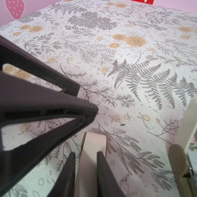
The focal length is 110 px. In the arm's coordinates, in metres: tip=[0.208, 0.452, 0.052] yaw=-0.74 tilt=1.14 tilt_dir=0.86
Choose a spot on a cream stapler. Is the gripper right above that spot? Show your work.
Cream stapler: pixel (91, 145)
Spot straight below the gripper: (84, 158)
Offset right in the picture ≈ 0.005 m
Offset up in the picture ≈ 0.010 m
Picture right, in the arm's axes = (cos(yaw), sin(yaw)) = (cos(-0.74), sin(-0.74)) = (0.738, -0.674)
Picture up, in the arm's axes = (-sin(yaw), cos(yaw)) = (0.674, 0.738)
Move = offset right × picture right + offset up × picture up = 0.005 × (0.738, -0.674) + 0.010 × (0.674, 0.738) = (0.010, 0.004) m
Goal = tip + move = (0.208, 0.452) + (0.010, 0.004) = (0.218, 0.456) m
Distance to move = √(0.010² + 0.004²) = 0.011 m
Lined up (within 0.02 m)? 0.011 < 0.02, so yes
